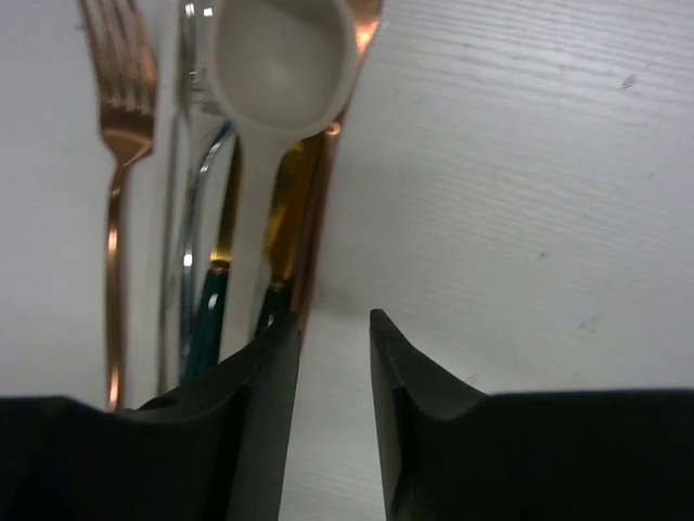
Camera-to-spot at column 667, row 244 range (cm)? roughly 15.7 centimeters
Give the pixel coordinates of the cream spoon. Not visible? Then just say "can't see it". column 283, row 65
